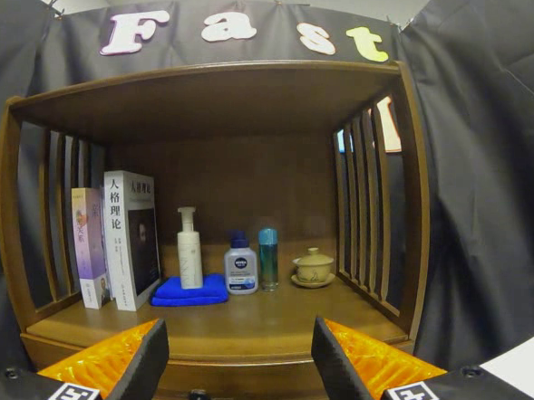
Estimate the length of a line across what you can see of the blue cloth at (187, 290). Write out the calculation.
Actual size ≈ 12.2 cm
Edges: (153, 294), (225, 287)
Size in the image = √((225 - 153)² + (294 - 287)²) = 72 px
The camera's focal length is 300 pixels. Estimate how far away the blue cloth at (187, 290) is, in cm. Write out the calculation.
Depth = focal length · actual size / size in the image = 300 · 12.2 / 72 = 50.8 cm
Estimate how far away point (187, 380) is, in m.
0.28
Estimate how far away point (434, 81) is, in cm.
102.9
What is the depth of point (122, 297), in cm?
42.2
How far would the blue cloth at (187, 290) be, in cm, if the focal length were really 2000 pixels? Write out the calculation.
Depth = focal length · actual size / size in the image = 2000 · 12.2 / 72 = 338.9 cm
